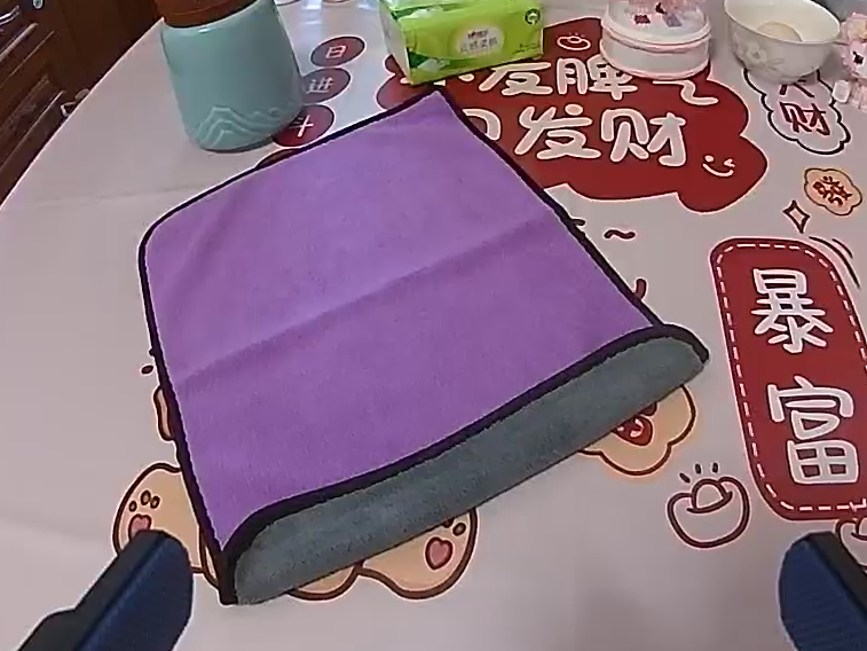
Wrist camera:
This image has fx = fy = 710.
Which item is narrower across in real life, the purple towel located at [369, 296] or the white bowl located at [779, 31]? The white bowl.
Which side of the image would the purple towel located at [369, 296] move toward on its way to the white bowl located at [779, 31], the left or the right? Right.
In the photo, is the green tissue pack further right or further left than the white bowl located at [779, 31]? Left.
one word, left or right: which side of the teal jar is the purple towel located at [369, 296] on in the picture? Right.
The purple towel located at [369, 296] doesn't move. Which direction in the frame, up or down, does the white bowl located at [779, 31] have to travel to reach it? Down.
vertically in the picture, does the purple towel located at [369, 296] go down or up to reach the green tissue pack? Up.
